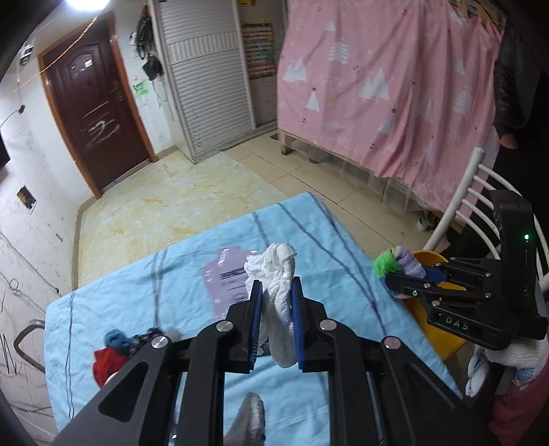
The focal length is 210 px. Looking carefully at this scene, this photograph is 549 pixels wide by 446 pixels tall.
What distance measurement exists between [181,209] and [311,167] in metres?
1.09

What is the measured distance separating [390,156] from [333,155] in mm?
456

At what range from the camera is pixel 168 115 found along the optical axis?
165.9 centimetres

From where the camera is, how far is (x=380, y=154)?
3.507 feet

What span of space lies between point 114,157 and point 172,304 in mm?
2478

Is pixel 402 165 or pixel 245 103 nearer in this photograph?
pixel 402 165

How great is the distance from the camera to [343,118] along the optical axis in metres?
1.16

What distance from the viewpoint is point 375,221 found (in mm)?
1255

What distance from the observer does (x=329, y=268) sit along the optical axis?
9.59 inches

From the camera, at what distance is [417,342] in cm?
17.2

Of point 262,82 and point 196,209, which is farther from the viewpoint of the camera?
point 262,82

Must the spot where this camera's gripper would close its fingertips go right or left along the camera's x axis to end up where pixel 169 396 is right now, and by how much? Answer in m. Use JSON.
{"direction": "left", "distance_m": 0.034}

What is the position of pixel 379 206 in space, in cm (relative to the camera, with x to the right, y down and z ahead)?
(72.0, -19.1, 133.2)

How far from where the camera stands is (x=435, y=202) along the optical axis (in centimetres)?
89.6

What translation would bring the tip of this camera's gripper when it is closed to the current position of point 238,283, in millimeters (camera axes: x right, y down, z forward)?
(-43, 23, 110)

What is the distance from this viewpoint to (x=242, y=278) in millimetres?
245

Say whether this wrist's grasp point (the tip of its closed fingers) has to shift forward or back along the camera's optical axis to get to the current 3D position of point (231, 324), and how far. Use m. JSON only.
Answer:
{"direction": "back", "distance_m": 0.053}

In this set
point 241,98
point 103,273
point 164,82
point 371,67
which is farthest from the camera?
point 241,98

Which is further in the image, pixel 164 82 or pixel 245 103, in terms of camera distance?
pixel 245 103

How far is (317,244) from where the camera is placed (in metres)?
0.27

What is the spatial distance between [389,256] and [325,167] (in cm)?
161.7

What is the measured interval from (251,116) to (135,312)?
7.181ft

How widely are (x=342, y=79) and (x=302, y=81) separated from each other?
31.2 cm

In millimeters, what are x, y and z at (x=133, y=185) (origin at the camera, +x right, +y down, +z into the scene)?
(-1508, -518, 1831)

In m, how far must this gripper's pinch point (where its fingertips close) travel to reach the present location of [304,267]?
0.12

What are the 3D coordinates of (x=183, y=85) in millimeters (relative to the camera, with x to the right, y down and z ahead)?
(-776, -1252, 1324)

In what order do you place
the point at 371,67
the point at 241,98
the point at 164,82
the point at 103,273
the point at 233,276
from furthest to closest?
the point at 241,98, the point at 164,82, the point at 103,273, the point at 371,67, the point at 233,276
